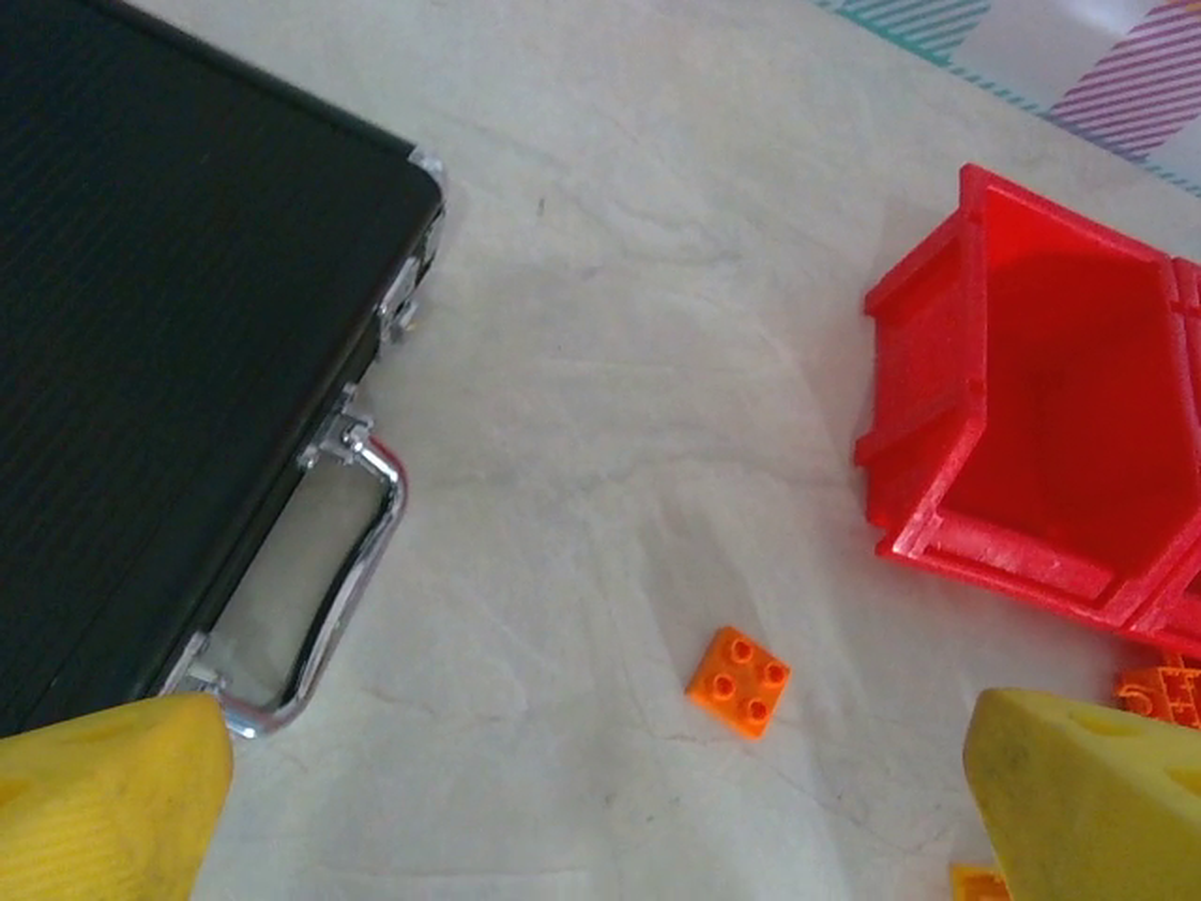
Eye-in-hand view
To pick up the orange lego at pixel (740, 680), how wide is it across, in cm? 3.1
Quick one: depth of the orange lego at pixel (740, 680), in cm? 28.2
How far does the black case lie from the point of view of this shot, in cm? 23.3
